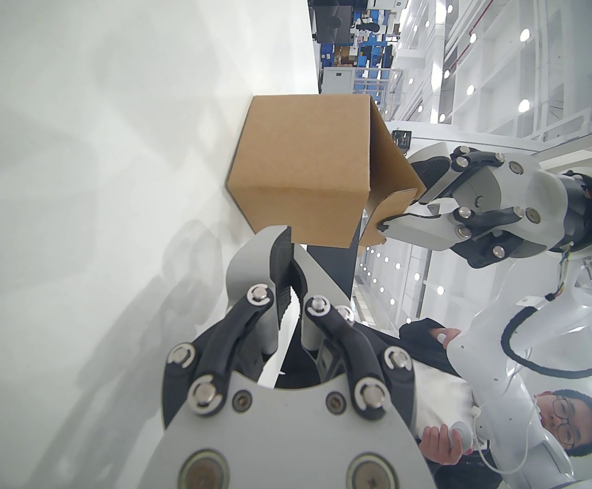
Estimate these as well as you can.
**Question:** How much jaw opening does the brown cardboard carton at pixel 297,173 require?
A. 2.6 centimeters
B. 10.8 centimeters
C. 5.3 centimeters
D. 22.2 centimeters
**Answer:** B

